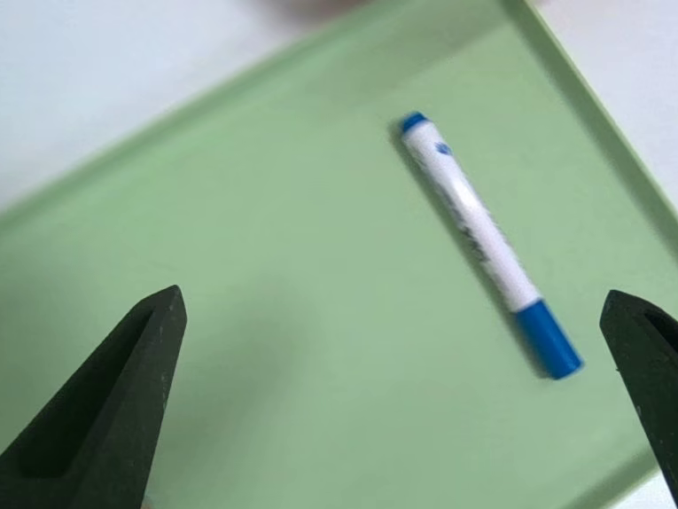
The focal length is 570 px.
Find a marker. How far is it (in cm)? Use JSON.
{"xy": [424, 140], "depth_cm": 27.4}
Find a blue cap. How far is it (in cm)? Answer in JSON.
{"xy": [554, 351], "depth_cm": 26.8}
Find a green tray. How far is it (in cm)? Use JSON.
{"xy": [380, 464], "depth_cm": 27.2}
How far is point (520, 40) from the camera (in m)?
0.298
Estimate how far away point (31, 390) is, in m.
0.264
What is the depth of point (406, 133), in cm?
27.8
